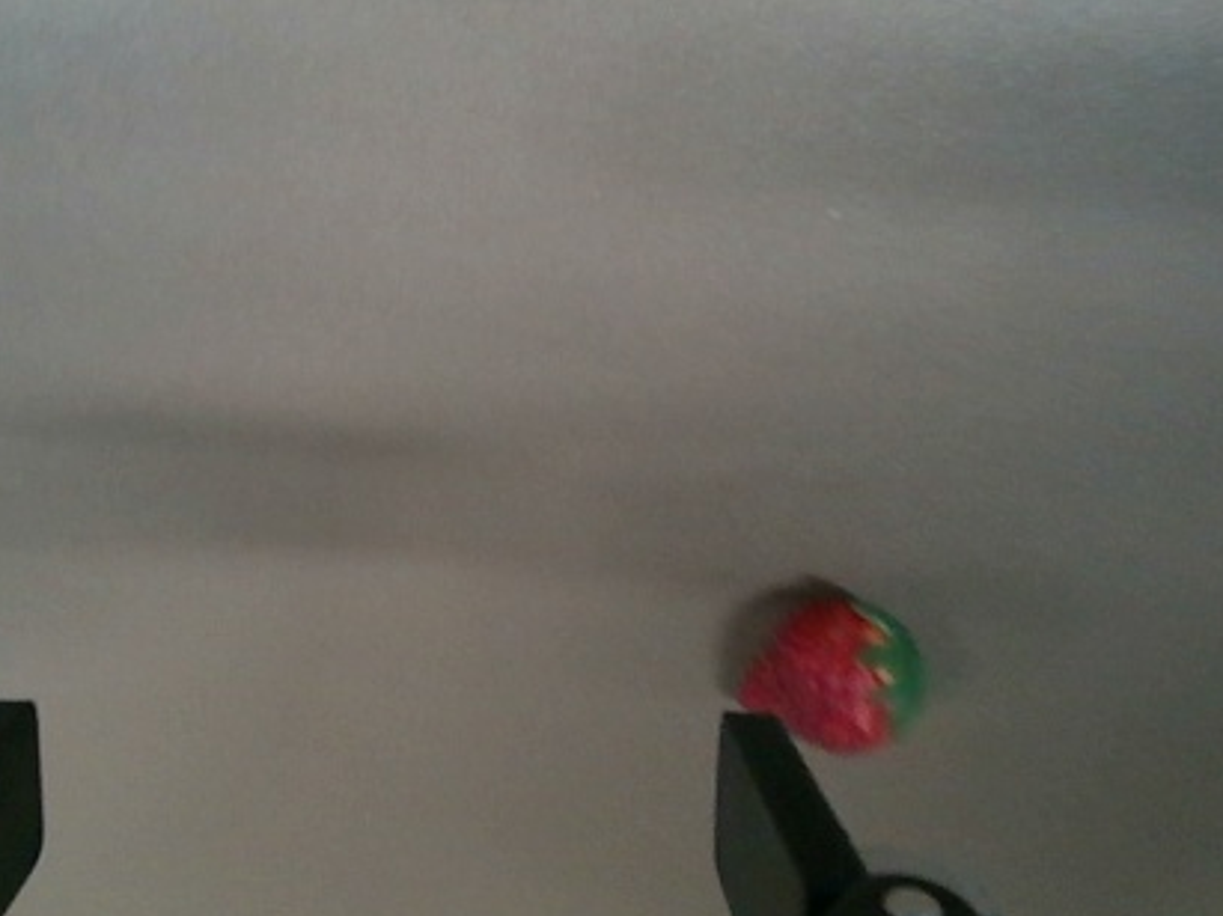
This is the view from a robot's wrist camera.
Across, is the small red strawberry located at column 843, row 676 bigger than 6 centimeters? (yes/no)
no

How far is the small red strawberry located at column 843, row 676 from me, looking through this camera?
around 0.237 meters

